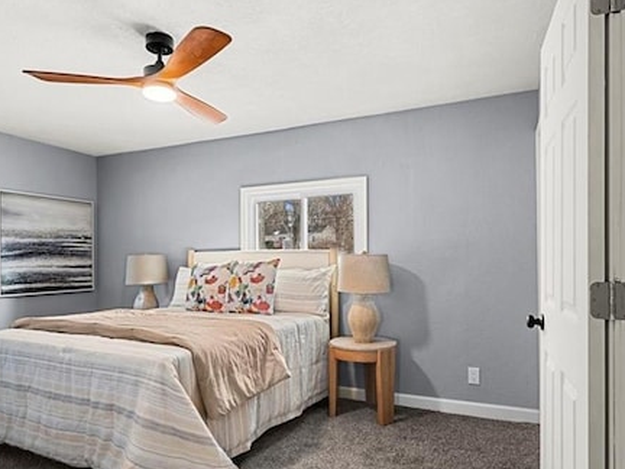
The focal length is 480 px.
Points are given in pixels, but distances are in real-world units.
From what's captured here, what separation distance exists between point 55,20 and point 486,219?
2920 millimetres

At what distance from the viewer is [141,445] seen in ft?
6.77

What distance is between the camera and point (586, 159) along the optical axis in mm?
1155

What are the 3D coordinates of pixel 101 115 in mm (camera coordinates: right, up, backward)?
(-1686, 952, -3849)

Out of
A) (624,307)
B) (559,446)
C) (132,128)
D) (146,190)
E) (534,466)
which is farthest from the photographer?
(146,190)

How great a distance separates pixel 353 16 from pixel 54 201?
3766 millimetres

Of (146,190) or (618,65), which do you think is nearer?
(618,65)

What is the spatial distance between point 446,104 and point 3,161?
12.7ft

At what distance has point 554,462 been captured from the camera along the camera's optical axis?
1.59 m

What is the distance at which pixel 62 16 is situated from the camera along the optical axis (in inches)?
91.3

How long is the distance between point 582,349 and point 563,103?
28.6 inches

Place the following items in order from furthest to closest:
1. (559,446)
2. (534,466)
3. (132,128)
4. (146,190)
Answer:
(146,190), (132,128), (534,466), (559,446)

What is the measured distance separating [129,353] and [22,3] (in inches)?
66.5

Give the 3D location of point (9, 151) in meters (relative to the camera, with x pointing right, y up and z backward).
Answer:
(-2.78, 0.76, -4.39)

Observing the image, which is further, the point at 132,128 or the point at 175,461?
the point at 132,128

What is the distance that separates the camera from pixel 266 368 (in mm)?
2790

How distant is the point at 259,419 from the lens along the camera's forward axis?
283 cm

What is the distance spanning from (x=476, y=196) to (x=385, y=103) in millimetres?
964

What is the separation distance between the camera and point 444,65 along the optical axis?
117 inches

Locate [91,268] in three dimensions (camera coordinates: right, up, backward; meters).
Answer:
(-2.40, -0.37, -5.18)

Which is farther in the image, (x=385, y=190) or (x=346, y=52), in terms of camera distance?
(x=385, y=190)

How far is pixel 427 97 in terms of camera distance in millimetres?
3526

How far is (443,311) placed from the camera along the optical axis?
3.60 meters
